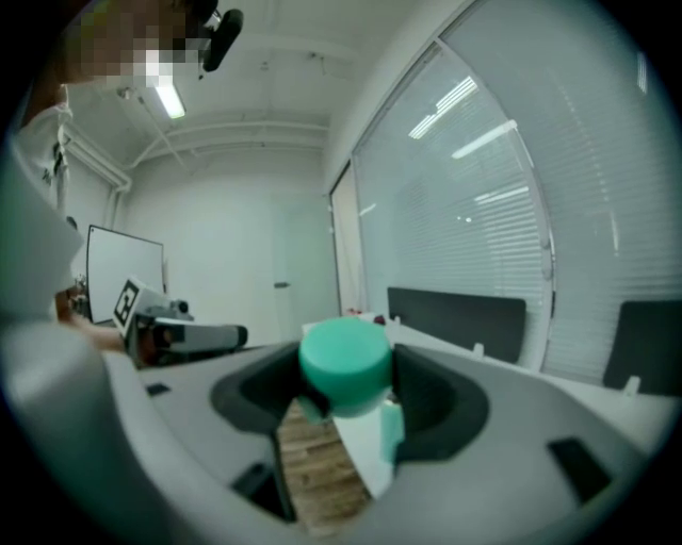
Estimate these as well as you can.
Measured from the camera, the closer of the point at 346,303 and the point at 377,256 is the point at 377,256.
The photo places the point at 222,176 at a depth of 2.09 m.
The camera is separated from the point at 287,286 by 2.16 m.
From where the picture was taken, the point at 434,143 is about 0.64 m away.
Measured from the camera, the point at 273,182 is 2.36 m away.
The vector from the point at 222,176 to the point at 287,286 has a length of 2.20 m.
Judging by eye, the point at 363,165 is 1.33 m from the camera.
